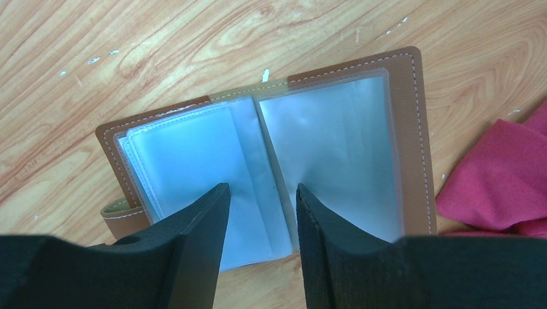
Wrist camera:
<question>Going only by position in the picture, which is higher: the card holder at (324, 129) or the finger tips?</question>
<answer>The card holder at (324, 129)</answer>
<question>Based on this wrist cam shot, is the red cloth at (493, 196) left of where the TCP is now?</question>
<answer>No</answer>
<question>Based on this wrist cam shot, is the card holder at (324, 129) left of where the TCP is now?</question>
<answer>No</answer>
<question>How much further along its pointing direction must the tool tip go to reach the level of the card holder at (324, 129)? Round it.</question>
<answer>Roughly 0.01 meters</answer>
